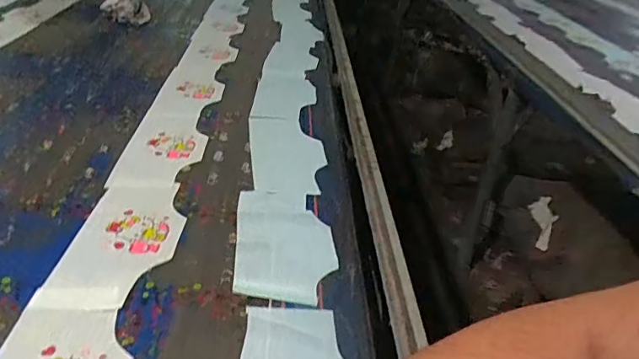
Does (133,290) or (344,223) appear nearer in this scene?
(133,290)

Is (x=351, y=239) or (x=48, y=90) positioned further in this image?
(x=48, y=90)

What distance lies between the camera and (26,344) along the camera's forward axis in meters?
0.534

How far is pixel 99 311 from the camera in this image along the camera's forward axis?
0.578m

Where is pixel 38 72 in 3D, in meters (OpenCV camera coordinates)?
(-0.657, -0.249, 1.181)

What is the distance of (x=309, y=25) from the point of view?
1633 mm

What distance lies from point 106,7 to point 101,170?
92.8 centimetres

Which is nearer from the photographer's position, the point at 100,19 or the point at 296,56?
the point at 296,56

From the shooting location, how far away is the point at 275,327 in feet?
1.893

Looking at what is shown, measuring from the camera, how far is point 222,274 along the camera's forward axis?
0.651 m

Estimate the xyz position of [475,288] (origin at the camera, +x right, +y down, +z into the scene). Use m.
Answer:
(0.636, 0.444, 2.057)

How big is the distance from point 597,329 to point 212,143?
72.2 centimetres

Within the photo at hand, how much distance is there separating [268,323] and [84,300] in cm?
21.7

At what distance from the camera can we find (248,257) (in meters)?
0.681

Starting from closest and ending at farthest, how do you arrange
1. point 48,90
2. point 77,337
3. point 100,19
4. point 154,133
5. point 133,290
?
point 77,337
point 133,290
point 154,133
point 48,90
point 100,19

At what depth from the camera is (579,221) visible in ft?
6.091

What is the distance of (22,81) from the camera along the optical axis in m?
1.129

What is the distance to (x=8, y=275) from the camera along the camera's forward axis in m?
0.618

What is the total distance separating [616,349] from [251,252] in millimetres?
451

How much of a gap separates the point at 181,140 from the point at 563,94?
94.2cm

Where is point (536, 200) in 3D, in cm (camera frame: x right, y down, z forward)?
(80.5, 8.0, 187.5)

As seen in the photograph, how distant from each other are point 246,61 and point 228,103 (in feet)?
0.977

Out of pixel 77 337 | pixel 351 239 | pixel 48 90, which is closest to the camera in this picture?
pixel 77 337
